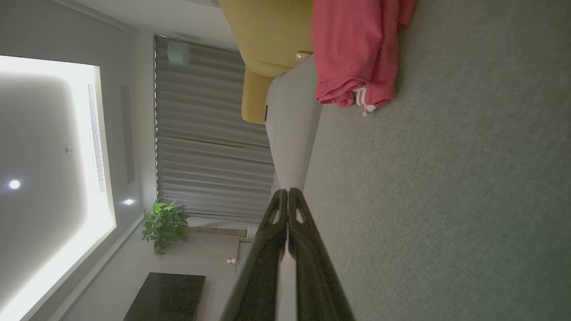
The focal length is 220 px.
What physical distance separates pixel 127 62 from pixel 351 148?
13.360 feet

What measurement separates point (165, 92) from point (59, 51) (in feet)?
4.959

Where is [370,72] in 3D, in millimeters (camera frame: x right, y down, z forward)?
(71, -88, 181)

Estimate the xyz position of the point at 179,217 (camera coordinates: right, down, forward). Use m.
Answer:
(-1.683, 0.630, 3.481)

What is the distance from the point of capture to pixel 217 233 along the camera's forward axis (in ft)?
12.330

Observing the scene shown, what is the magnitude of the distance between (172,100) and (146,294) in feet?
9.302

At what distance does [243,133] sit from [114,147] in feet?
6.229

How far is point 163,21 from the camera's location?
7.409 ft

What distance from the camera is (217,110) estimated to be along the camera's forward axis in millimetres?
3679

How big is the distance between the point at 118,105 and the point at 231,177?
2004 mm

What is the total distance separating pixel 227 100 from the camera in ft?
11.928

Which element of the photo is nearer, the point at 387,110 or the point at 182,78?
the point at 387,110

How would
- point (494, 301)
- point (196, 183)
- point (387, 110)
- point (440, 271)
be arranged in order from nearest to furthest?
point (494, 301), point (440, 271), point (387, 110), point (196, 183)

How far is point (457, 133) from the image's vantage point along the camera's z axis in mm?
131

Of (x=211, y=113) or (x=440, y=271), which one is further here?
(x=211, y=113)

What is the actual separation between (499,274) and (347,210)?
0.142 metres

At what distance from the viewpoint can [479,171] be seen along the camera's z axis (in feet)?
0.384

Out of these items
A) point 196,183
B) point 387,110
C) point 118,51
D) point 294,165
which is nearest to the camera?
point 387,110

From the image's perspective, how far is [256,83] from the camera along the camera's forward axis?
8.919ft

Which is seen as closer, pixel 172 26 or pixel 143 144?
pixel 172 26

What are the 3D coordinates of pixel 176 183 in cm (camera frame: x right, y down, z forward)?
(-202.1, 9.6, 406.2)

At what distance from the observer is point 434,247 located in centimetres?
13.8

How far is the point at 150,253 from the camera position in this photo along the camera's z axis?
3221 mm
